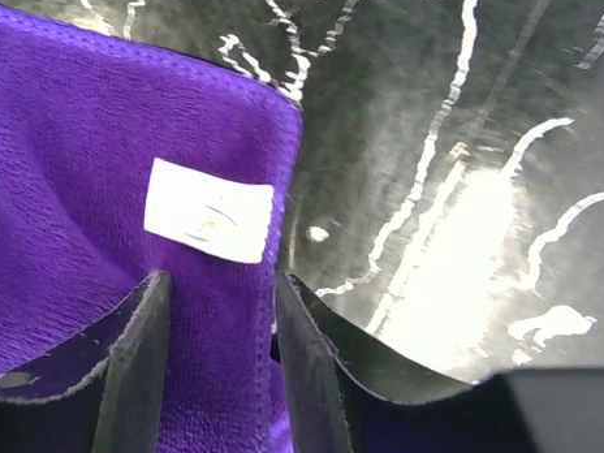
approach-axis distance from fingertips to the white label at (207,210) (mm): 13
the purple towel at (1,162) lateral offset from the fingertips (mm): left by 62
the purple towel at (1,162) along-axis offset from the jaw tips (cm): 2.4
